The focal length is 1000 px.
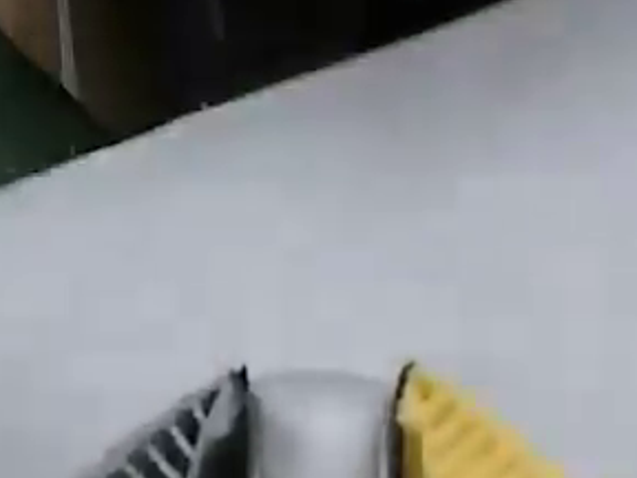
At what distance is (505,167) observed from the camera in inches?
14.22

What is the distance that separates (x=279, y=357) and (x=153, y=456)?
25.1 cm

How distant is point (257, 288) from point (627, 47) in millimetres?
162

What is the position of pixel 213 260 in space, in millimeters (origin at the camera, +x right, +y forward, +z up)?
(-40, 381, -8)

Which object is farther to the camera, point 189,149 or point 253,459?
point 189,149

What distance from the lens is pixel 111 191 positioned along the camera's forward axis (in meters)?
0.402

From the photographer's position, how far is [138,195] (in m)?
0.398

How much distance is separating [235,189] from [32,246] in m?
0.086

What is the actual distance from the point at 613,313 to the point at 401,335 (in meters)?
0.073

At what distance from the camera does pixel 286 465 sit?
0.391 feet

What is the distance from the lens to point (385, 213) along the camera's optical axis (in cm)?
36.8

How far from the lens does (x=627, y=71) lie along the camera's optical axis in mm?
360

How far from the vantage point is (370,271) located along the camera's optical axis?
1.187 feet

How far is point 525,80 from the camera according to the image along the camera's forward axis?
14.60 inches

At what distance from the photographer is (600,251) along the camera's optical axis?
1.114 feet

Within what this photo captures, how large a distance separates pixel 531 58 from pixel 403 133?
0.056 meters

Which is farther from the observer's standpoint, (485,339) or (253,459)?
(485,339)

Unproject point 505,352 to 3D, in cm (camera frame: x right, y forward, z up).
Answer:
(6.4, 33.7, -3.9)

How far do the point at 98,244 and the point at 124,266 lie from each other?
0.016 m

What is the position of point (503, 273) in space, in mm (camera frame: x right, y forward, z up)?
(65, 347, -12)
